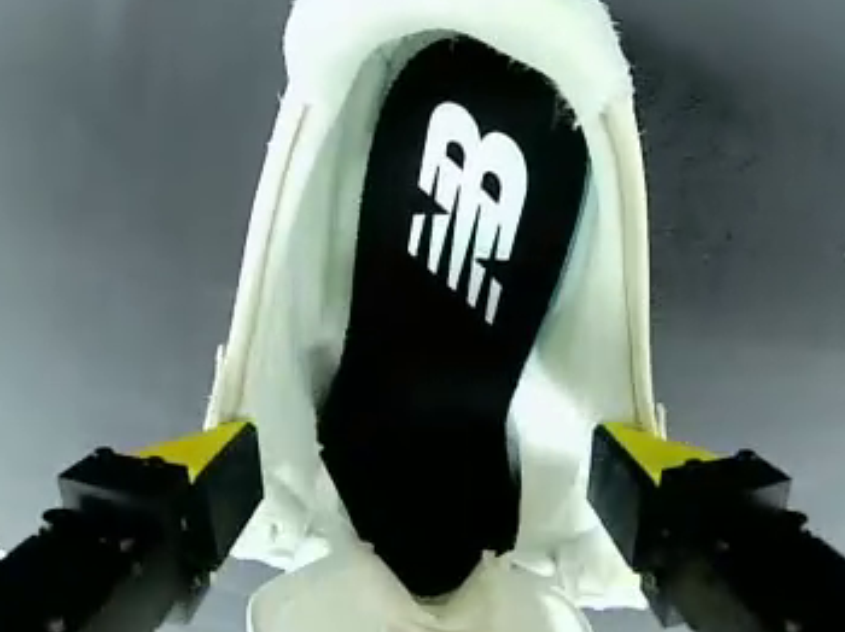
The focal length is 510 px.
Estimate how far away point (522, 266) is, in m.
0.14
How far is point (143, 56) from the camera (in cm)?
17.2
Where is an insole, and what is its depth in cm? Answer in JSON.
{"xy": [479, 158], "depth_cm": 12.9}
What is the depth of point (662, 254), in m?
0.17
